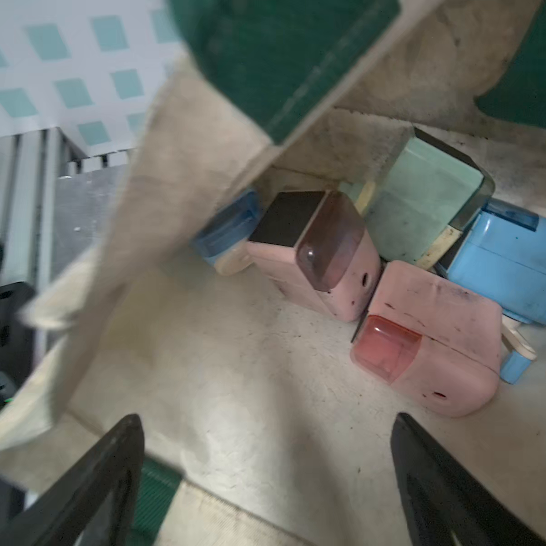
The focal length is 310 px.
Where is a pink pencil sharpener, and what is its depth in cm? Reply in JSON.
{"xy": [428, 334], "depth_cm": 18.0}
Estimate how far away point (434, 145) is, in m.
0.191
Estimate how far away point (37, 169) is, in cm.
33.8
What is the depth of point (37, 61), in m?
0.323
